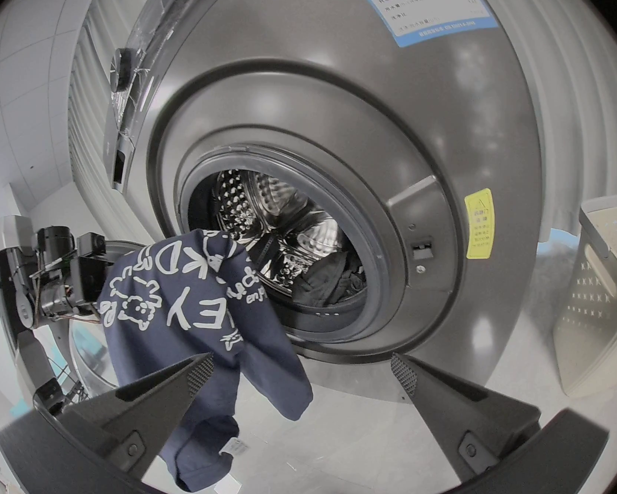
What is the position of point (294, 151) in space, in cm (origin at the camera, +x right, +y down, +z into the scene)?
(-1.0, -7.8, 14.8)

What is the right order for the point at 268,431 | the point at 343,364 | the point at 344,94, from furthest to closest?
the point at 268,431
the point at 343,364
the point at 344,94

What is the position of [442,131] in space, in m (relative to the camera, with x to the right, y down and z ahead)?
(0.080, -0.070, 0.093)

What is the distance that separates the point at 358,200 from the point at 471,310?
154mm

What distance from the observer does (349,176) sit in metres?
0.144

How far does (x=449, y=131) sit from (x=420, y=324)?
7.67 inches

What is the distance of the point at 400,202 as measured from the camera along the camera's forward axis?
13.7cm

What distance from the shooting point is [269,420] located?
468 millimetres

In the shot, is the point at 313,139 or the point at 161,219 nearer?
the point at 313,139

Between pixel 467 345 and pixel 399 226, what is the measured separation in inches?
7.02

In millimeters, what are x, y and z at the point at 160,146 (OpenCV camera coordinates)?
(-189, -134, 193)

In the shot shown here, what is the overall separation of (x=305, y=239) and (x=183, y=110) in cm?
47.3

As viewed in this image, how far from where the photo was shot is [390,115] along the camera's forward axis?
0.102m

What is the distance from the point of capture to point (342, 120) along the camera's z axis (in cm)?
11.9

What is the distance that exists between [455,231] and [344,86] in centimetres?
12.6

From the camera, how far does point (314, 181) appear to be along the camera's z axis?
151 millimetres

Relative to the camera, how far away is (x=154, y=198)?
26.4cm

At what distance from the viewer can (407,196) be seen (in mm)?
131

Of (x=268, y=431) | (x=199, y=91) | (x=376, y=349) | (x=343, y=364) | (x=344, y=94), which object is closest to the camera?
(x=344, y=94)

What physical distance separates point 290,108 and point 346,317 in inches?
11.54

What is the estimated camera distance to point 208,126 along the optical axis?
159mm

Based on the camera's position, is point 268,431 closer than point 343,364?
No

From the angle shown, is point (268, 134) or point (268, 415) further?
point (268, 415)
